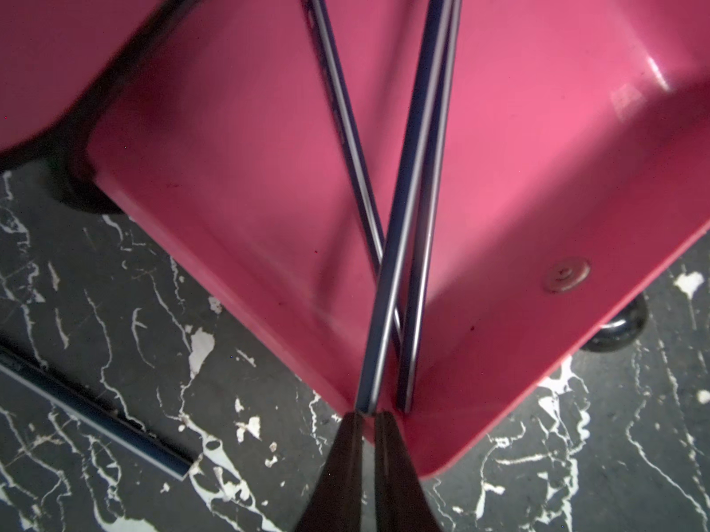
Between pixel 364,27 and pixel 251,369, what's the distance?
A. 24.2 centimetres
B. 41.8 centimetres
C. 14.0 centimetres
C.
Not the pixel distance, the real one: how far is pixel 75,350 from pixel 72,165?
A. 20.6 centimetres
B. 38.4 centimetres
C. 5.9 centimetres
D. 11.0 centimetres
D.
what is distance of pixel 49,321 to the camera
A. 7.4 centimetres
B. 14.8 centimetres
B.
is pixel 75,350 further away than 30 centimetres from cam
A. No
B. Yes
A.
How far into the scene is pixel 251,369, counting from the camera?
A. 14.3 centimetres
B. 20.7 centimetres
A.
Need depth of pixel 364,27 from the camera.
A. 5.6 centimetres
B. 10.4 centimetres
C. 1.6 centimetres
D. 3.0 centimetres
B.
